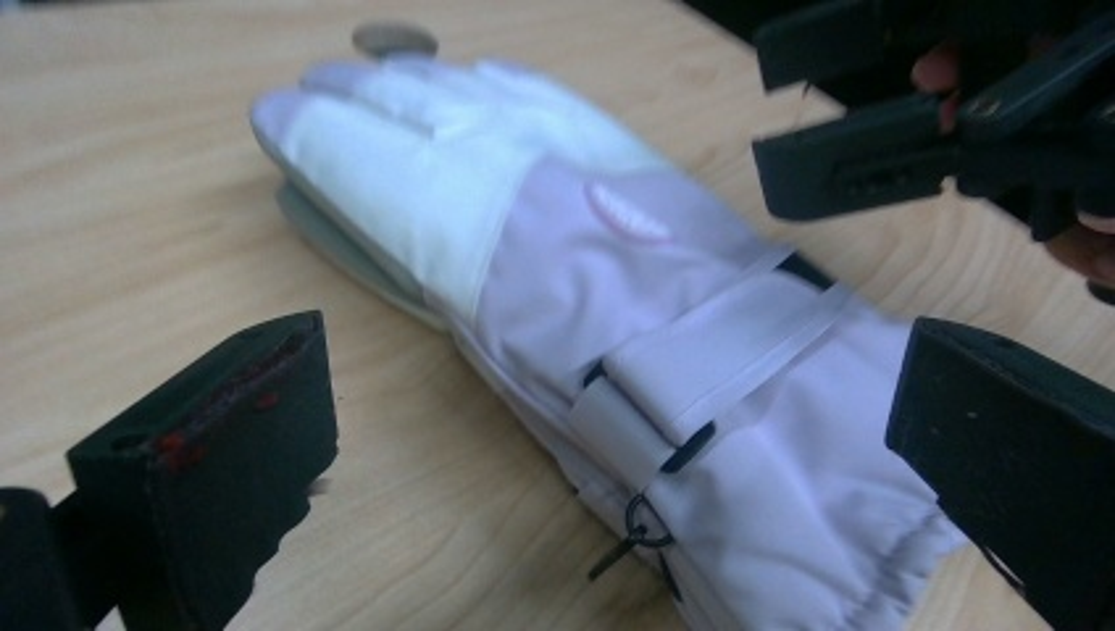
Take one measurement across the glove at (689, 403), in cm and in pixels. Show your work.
Real span ≈ 23.0 cm
Endpoints: (255, 103), (930, 570)
Span in the image = √((930 - 255)² + (570 - 103)²) = 821 px
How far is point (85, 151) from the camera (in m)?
0.234
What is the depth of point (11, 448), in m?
0.159
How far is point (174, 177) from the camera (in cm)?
23.5
